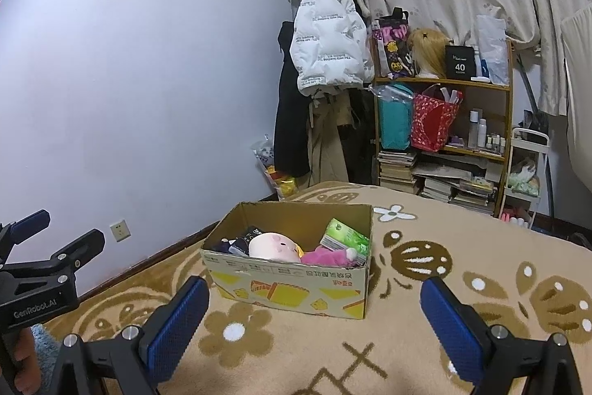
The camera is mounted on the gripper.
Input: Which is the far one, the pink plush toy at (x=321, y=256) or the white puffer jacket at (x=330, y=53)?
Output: The white puffer jacket
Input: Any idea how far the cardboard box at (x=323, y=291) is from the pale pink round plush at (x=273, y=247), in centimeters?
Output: 9.1cm
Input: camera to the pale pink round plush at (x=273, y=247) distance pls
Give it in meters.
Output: 0.341m
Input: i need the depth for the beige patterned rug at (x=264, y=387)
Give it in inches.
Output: 9.9in
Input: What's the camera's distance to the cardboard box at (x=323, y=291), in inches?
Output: 12.7in
